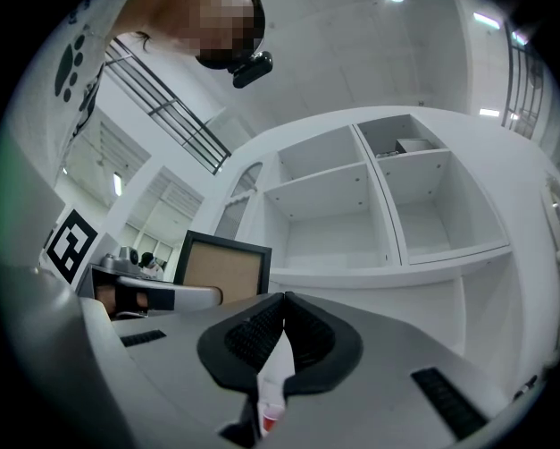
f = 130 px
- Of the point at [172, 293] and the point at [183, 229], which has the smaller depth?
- the point at [172, 293]
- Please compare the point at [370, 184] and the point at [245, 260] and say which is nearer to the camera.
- the point at [245, 260]
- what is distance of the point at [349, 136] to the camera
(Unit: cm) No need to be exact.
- 53 centimeters
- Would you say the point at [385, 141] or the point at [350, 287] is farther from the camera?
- the point at [385, 141]
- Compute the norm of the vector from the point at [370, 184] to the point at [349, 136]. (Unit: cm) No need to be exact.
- 34 centimeters
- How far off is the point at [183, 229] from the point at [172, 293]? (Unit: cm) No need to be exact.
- 450 centimeters
